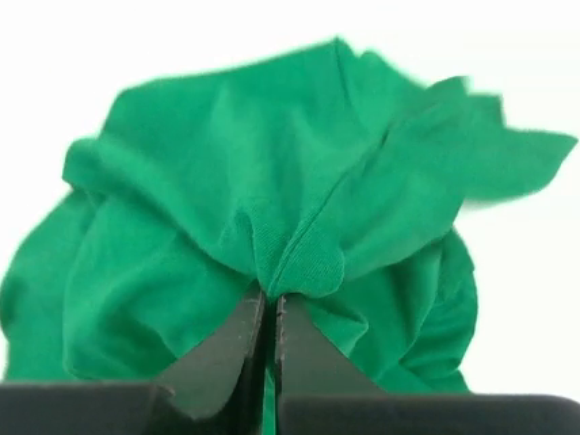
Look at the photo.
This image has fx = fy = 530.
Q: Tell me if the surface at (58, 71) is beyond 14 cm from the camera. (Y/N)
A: Y
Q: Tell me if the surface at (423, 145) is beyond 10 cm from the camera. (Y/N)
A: Y
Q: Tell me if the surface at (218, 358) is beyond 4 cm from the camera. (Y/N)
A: Y
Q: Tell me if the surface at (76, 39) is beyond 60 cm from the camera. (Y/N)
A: N
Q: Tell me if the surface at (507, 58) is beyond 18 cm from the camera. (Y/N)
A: Y
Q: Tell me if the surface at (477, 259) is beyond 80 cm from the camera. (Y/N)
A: N
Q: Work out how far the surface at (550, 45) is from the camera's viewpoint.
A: 35.6 cm.
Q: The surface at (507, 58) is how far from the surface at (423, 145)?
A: Straight line: 15.3 cm.
